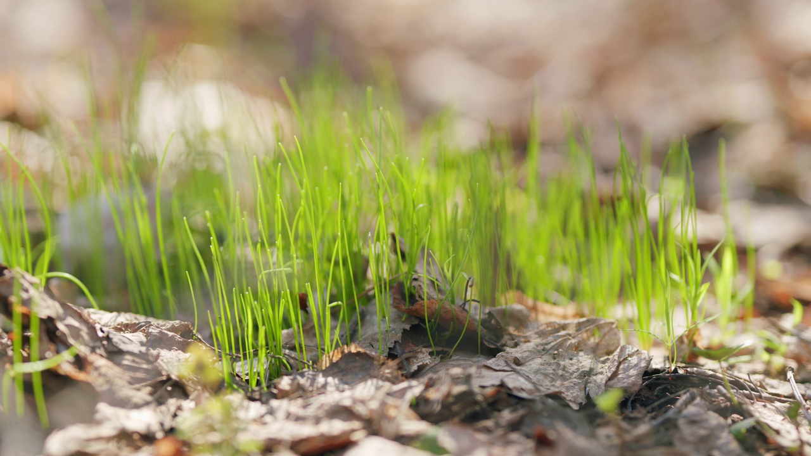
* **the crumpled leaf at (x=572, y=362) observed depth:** 21.3 cm.
